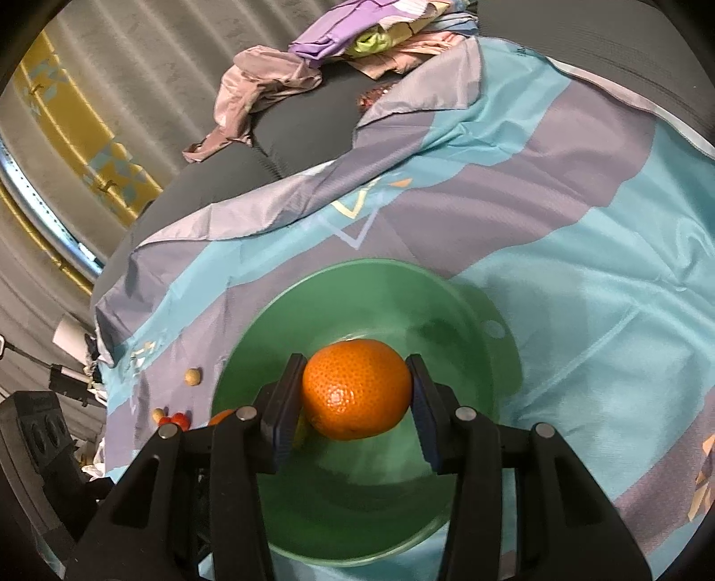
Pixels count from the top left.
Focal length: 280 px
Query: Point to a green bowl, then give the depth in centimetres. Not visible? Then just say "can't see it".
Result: (x=379, y=277), 20 cm
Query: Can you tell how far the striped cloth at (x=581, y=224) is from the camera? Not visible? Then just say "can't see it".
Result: 21 cm.
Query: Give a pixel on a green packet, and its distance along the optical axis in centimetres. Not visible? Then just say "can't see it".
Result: can't see it
